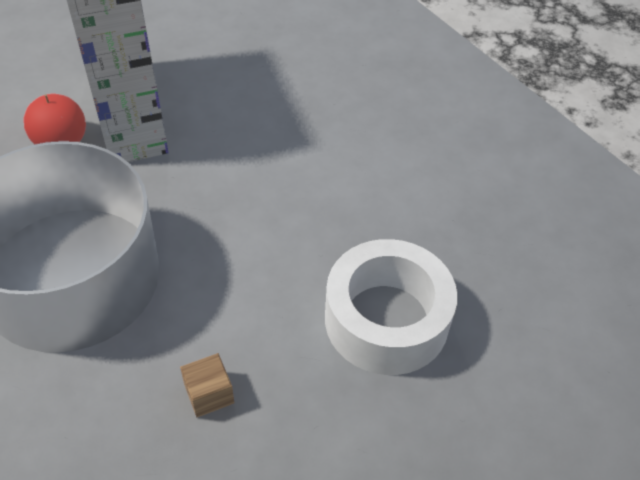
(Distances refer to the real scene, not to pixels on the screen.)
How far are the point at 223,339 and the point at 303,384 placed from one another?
0.278 ft

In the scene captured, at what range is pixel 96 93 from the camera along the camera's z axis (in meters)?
0.738

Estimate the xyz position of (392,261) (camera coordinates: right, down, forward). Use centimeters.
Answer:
(6.6, 2.0, 69.7)

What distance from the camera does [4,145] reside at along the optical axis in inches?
32.70

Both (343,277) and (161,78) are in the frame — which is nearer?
(343,277)

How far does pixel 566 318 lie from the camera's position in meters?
0.712

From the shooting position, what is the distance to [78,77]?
35.56 inches

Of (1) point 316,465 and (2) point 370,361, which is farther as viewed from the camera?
(2) point 370,361

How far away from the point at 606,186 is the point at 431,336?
31.0 cm

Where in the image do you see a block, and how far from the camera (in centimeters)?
(207, 385), 62.2 centimeters

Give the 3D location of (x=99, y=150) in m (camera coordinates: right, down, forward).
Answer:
(-0.202, -0.082, 0.699)

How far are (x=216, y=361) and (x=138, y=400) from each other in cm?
7.8

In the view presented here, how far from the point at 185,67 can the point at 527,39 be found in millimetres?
1344

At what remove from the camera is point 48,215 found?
76.4 centimetres

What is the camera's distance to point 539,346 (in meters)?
0.692

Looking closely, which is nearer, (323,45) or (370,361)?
(370,361)

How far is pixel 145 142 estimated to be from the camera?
0.806 meters

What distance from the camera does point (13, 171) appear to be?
70.6cm
